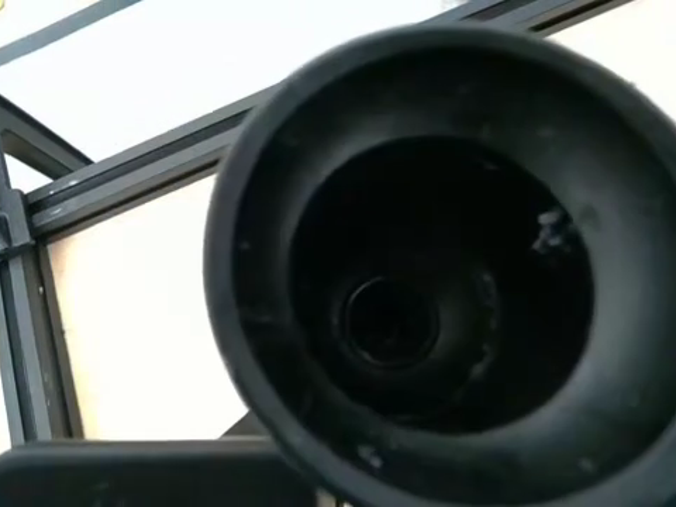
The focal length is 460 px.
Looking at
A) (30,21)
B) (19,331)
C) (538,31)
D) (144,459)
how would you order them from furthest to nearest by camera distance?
1. (30,21)
2. (538,31)
3. (19,331)
4. (144,459)

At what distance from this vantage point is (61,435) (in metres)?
0.182

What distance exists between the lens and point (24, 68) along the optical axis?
1.305 meters

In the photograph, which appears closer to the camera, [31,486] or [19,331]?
[31,486]

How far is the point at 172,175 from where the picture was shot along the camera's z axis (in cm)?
20.9

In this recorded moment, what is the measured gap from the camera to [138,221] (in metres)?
0.215

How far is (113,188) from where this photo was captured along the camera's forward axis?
208 millimetres

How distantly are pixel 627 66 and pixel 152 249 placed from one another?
226 mm

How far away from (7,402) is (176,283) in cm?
8.6

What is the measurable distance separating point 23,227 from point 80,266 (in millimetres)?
31

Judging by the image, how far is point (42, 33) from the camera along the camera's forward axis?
1.327m

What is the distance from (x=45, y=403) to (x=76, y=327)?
0.122 feet

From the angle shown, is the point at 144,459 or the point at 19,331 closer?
the point at 144,459

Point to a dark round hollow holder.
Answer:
(472, 238)

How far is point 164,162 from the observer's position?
0.678 ft

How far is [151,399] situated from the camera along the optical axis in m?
0.195

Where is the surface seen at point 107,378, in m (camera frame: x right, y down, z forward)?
(-0.105, 0.057, 0.199)

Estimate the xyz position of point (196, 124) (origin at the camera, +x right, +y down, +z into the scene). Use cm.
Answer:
(-6.5, -5.9, 20.6)
